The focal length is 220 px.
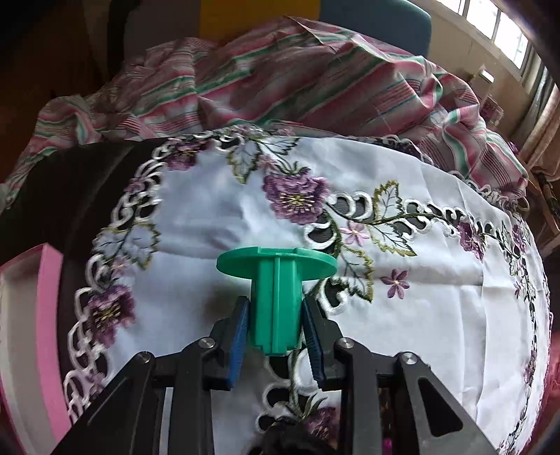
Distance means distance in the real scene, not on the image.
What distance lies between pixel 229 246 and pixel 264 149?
0.116 m

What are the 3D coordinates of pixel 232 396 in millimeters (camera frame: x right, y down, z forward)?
(-29, 106, 121)

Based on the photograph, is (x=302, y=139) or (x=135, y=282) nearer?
(x=135, y=282)

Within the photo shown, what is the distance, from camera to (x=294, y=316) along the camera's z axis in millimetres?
106

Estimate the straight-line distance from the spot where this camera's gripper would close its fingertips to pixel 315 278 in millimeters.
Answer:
31

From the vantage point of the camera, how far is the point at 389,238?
7.17 inches

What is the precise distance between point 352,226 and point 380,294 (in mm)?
66

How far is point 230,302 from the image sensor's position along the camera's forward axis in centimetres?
15.0

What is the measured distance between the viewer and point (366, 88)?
0.819 feet

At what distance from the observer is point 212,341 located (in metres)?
0.080

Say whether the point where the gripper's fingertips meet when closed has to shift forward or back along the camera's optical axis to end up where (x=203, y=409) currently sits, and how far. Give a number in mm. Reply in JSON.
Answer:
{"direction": "back", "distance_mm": 80}

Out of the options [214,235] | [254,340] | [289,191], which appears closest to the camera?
[254,340]

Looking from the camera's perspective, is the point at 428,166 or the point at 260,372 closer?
the point at 260,372

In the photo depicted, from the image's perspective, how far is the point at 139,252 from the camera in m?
0.162

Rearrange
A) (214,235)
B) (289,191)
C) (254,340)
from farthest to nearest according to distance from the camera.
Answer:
(289,191)
(214,235)
(254,340)

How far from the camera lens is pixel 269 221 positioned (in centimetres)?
18.2

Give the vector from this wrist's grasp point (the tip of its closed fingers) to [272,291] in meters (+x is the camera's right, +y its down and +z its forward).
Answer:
(-0.003, -0.012, -0.018)

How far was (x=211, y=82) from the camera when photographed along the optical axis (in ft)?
1.125

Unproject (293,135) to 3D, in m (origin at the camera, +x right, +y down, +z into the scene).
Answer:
(0.024, -0.141, 0.251)

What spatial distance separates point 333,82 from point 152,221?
34.5 centimetres

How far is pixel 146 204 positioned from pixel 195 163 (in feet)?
0.223

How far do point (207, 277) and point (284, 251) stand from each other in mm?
72

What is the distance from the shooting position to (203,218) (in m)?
0.179

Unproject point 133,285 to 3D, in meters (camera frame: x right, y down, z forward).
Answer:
(-0.118, 0.033, 0.148)

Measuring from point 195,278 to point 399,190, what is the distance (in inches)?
8.87

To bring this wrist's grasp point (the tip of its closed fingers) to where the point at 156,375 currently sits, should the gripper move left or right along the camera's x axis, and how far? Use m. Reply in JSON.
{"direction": "left", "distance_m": 0.047}

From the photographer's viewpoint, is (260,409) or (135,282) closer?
(260,409)
